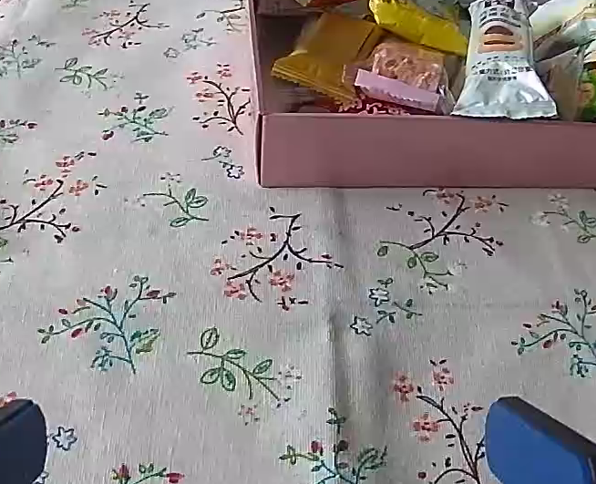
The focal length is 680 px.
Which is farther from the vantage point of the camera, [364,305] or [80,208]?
[80,208]

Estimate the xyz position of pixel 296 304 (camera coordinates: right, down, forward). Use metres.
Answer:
(-0.001, 0.026, 0.282)

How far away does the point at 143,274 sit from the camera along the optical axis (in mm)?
287

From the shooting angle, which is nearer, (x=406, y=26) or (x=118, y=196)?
(x=118, y=196)

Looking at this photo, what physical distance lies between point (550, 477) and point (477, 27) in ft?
0.98

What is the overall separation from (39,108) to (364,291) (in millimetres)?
211

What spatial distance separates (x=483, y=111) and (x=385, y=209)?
6.7cm

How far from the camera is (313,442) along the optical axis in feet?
0.80

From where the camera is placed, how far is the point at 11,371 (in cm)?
25.4

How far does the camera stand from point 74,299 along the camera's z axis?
276mm

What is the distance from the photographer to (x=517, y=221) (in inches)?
12.85

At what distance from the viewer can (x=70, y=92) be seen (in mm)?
370

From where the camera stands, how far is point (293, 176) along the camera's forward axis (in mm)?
321

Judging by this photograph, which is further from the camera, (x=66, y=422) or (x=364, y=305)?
(x=364, y=305)

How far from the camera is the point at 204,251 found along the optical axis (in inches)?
11.75

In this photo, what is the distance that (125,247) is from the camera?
298 millimetres

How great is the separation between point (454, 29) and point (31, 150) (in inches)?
9.57

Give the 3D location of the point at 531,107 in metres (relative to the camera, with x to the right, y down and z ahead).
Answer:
(0.108, -0.062, 0.295)

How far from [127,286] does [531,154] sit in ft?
0.66

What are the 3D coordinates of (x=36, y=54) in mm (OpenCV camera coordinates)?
(-162, -118, 392)

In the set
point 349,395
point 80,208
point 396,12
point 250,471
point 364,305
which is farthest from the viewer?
point 396,12

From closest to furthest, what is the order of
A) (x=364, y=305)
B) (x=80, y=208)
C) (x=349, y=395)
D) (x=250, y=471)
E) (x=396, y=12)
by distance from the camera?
(x=250, y=471) < (x=349, y=395) < (x=364, y=305) < (x=80, y=208) < (x=396, y=12)

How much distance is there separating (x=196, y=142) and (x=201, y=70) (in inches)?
2.54
